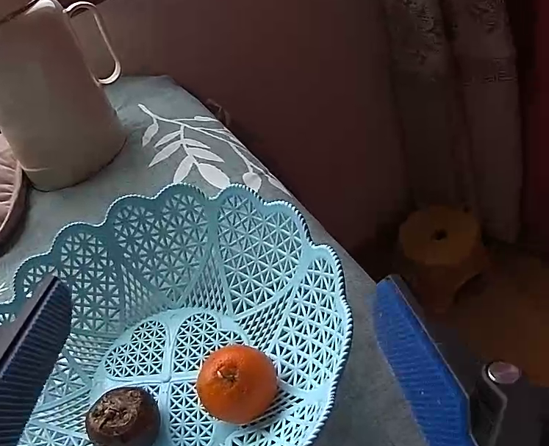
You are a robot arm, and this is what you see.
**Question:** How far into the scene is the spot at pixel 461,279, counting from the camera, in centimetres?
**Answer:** 95.8 cm

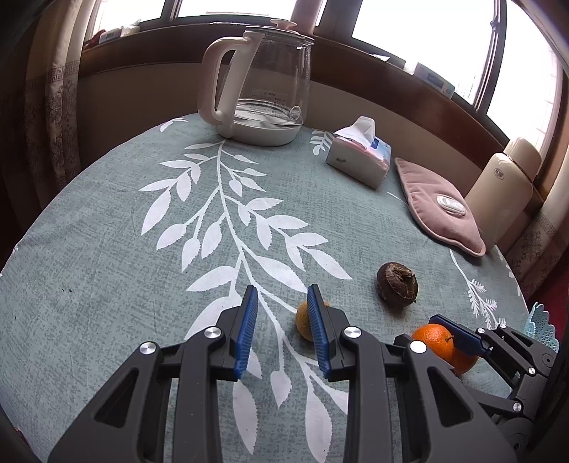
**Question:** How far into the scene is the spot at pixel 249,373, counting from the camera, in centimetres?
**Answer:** 10.8 cm

